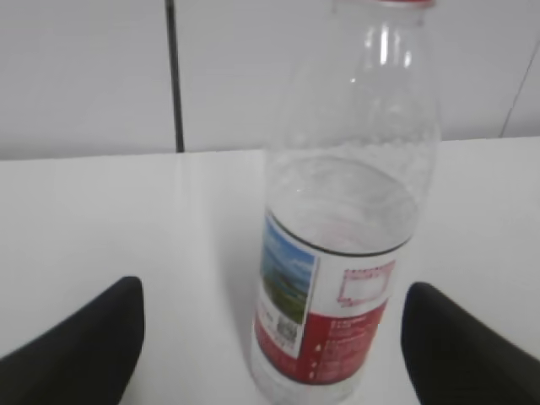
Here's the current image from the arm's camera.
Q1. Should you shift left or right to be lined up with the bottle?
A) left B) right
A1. B) right

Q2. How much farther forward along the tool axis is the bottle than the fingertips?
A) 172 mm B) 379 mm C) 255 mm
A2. B) 379 mm

